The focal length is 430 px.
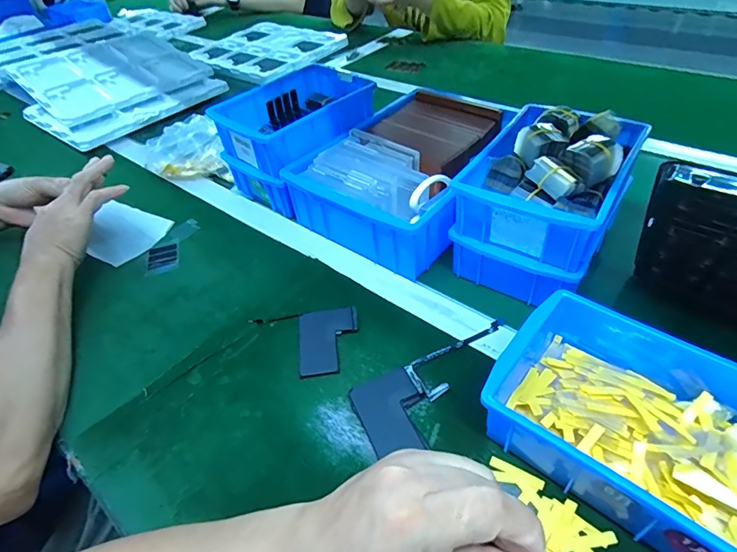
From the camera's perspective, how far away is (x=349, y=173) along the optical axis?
1.697 ft

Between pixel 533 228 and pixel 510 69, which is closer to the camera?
pixel 533 228

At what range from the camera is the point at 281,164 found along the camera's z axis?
1.763ft

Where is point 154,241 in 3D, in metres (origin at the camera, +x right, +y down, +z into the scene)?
(-0.285, -0.046, 0.577)

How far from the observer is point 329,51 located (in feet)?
3.54

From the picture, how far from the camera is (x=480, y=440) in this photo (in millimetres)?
352

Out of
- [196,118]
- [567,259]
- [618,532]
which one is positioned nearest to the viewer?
[618,532]

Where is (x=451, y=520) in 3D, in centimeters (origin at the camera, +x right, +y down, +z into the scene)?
(3.3, 9.9, 17.5)

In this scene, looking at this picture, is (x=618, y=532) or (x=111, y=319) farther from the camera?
(x=111, y=319)

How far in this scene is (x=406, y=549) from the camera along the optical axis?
17.6 cm

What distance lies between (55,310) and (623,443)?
514 mm

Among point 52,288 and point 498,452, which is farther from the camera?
point 52,288

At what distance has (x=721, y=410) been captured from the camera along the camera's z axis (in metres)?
0.32

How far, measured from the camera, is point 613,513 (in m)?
0.30

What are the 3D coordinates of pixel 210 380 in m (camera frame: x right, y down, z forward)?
(-0.151, 0.100, 0.412)

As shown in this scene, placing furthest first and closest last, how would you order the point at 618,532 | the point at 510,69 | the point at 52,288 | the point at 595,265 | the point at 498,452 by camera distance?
the point at 510,69, the point at 595,265, the point at 52,288, the point at 498,452, the point at 618,532

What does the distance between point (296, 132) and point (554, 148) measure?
29.3 centimetres

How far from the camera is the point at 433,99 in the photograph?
66.4 centimetres

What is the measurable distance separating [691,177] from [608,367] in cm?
17.3

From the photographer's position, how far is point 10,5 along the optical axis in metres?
1.45

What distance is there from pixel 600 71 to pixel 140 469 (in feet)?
3.32

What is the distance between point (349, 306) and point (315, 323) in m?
0.04

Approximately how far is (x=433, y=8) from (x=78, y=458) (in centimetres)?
109.3
